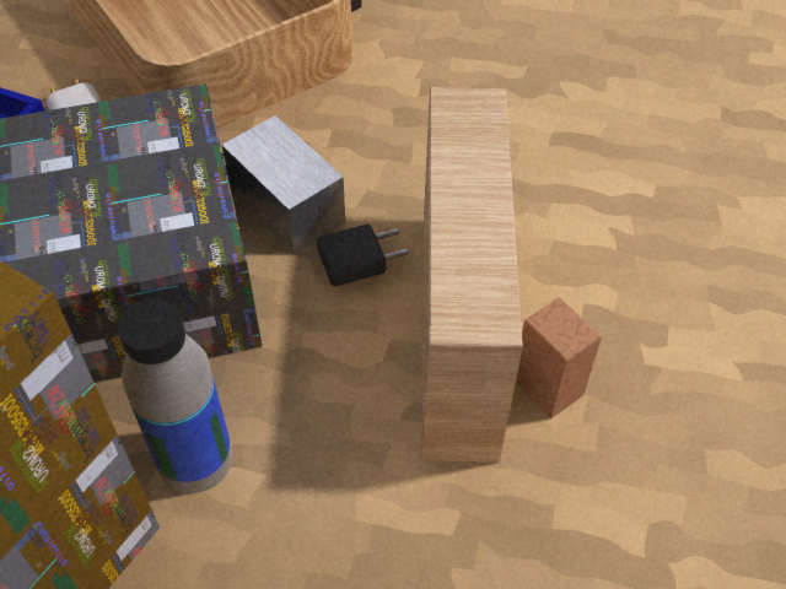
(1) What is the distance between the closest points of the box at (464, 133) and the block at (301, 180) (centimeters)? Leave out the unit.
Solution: 5.5
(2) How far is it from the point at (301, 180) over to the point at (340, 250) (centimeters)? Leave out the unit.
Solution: 5.3
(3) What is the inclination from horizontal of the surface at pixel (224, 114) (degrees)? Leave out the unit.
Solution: 90
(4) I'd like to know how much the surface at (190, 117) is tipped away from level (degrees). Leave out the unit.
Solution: 0
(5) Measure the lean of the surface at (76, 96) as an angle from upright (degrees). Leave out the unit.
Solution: 90
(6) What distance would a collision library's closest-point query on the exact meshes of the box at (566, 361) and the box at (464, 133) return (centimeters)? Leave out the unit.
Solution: 1.1
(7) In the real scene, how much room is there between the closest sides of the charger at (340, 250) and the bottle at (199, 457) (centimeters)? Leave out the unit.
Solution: 12.5
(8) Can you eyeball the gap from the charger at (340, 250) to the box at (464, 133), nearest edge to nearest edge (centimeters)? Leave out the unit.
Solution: 1.0
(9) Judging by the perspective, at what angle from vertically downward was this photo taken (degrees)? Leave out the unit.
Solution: 37
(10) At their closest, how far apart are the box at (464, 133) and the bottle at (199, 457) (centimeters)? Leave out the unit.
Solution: 11.2
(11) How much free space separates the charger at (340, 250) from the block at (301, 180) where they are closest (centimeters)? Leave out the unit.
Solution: 0.7
